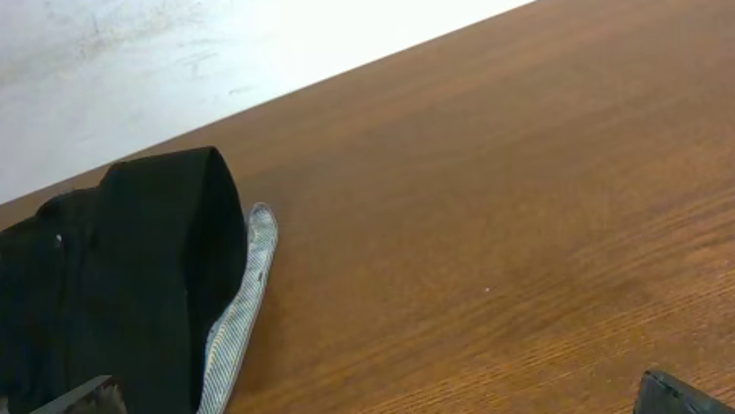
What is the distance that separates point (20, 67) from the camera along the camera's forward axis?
0.543 m

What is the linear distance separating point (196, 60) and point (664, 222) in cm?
48.1

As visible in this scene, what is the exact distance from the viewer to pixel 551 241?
0.318 meters

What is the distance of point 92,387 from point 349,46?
55.7 cm

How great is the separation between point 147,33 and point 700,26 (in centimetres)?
53.4

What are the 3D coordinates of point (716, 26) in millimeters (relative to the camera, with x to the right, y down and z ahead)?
(311, -160, 455)

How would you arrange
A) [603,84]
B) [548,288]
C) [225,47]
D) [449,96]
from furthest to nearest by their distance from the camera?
[225,47] → [449,96] → [603,84] → [548,288]

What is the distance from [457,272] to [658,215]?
0.125 metres

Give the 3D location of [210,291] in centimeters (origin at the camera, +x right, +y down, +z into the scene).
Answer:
(-9.7, 5.3, 33.0)

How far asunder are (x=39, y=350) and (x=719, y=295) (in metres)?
0.342

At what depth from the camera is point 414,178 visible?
1.343 ft

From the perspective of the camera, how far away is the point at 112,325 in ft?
0.895

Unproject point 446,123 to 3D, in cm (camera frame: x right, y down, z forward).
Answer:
(7.0, -7.3, 46.0)

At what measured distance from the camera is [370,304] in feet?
1.058

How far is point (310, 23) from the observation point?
0.578 metres

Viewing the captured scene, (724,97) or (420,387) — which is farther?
(724,97)

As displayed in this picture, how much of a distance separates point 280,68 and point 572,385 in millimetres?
471

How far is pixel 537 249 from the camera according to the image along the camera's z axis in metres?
0.317

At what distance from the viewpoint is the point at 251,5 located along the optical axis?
1.824 ft

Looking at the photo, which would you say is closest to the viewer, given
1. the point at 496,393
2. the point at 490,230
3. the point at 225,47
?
the point at 496,393

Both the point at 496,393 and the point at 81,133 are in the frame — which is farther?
the point at 81,133

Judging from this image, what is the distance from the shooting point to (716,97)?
378 millimetres

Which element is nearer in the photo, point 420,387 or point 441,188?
point 420,387
